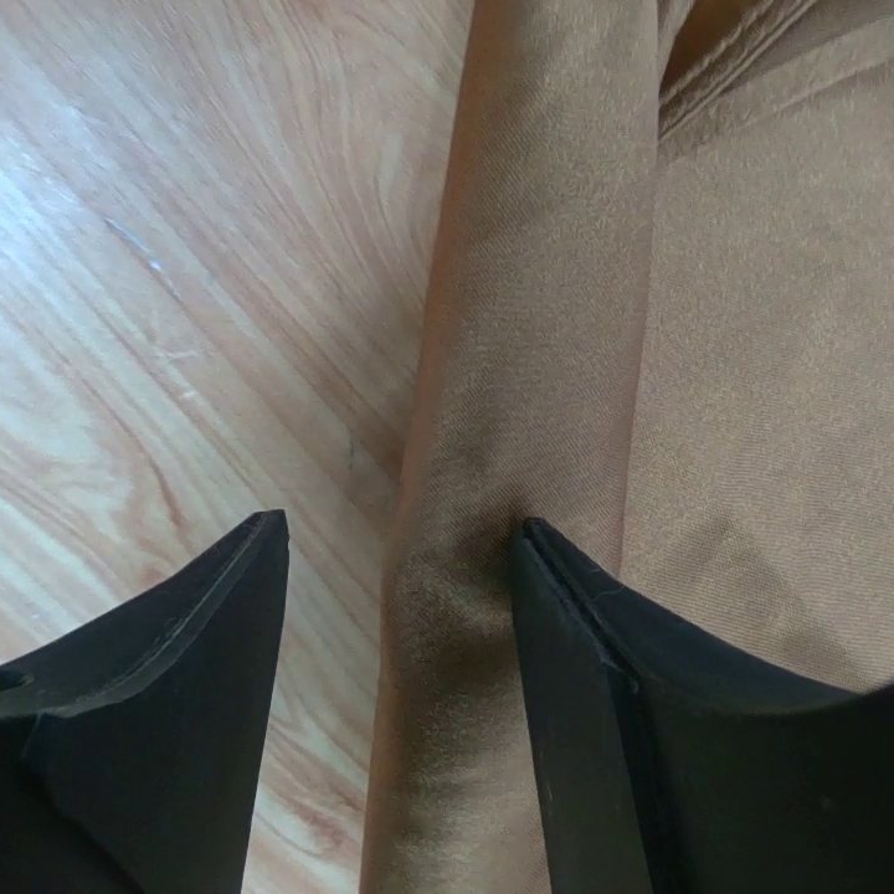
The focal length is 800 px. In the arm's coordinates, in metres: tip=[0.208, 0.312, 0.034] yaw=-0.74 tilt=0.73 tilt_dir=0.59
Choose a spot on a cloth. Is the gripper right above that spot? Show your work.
Cloth: pixel (760, 352)
Where the gripper would land: (396, 536)
Gap right in the picture ≈ 0.086 m
Gap up in the picture ≈ 0.031 m
Picture right, in the arm's axes = (cos(yaw), sin(yaw)) = (cos(-0.74), sin(-0.74)) = (0.738, -0.674)
Picture up, in the arm's axes = (-sin(yaw), cos(yaw)) = (0.674, 0.738)
Move = gap right · picture right + gap up · picture up = 0.086 · (0.738, -0.674) + 0.031 · (0.674, 0.738) = (0.084, -0.035) m
New position = tip + move = (0.208, 0.312) + (0.084, -0.035) = (0.292, 0.277) m
Distance to move = √(0.084² + (-0.035)²) = 0.091 m
Lined up (within 0.02 m)? 0.091 ≥ 0.02, so no
